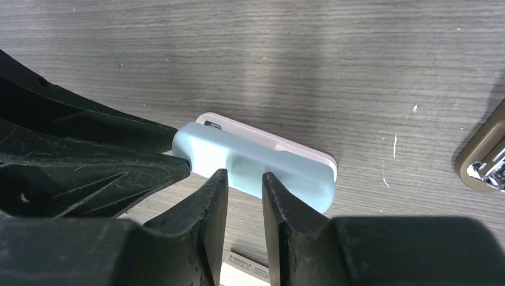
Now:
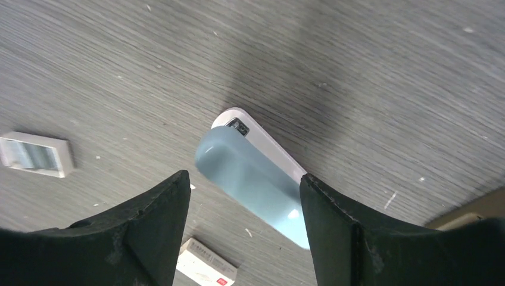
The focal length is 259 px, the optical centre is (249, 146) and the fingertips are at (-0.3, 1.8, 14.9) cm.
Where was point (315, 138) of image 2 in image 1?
[284, 111]
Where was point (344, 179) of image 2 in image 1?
[332, 141]
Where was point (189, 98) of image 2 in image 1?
[173, 121]
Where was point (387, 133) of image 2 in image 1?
[348, 76]
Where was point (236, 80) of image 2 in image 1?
[199, 90]
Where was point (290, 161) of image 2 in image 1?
[273, 138]
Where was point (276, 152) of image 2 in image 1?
[255, 135]
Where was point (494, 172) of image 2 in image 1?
[498, 63]
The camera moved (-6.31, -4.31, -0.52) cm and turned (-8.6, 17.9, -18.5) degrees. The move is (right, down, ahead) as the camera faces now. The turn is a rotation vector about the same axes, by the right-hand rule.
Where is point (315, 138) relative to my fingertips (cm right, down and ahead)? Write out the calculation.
Match in image 1: (284, 111)
Lens distortion: small
With the camera's turn undone = (284, 111) rotated by (8.6, -17.9, 18.5) degrees = (220, 71)
Parallax in x = 220 - 315 = -95 px
Pixels from centre = 220 - 249 = -29 px
Depth = (focal length * move right - pixels from centre * move ahead) / parallax = (259 * (-6.31) - (-29) * (-0.52)) / (-95) = (-1634.29 - 15.08) / (-95) = -1649.37 / (-95) = 17.4 cm
Right of the camera = (x - centre x) * depth / focal length = (315 - 249) * 17.4 / 259 = 4.4 cm
Down from the camera = (y - centre y) * depth / focal length = (138 - 146) * 17.4 / 259 = -0.5 cm
From the fingertips = (right, down, depth) - fingertips = (4.4, -0.5, 17.4) - (-0.3, 1.8, 14.9) = (4.7, -2.3, 2.5) cm
Would closing now pinch that exact spot? no
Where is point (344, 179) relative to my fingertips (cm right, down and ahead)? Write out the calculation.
Match in image 1: (332, 141)
Lens distortion: small
With the camera's turn undone = (332, 141) rotated by (8.6, -17.9, 18.5) degrees = (253, 116)
Parallax in x = 253 - 344 = -91 px
Pixels from centre = 253 - 249 = 4 px
Depth = (focal length * move right - pixels from centre * move ahead) / parallax = (259 * (-6.31) - 4 * (-0.52)) / (-91) = (-1634.29 - (-2.08)) / (-91) = -1632.21 / (-91) = 17.9 cm
Right of the camera = (x - centre x) * depth / focal length = (344 - 249) * 17.9 / 259 = 6.6 cm
Down from the camera = (y - centre y) * depth / focal length = (179 - 146) * 17.9 / 259 = 2.3 cm
From the fingertips = (right, down, depth) - fingertips = (6.6, 2.3, 17.9) - (-0.3, 1.8, 14.9) = (6.9, 0.5, 3.0) cm
Would closing now pinch that exact spot? no
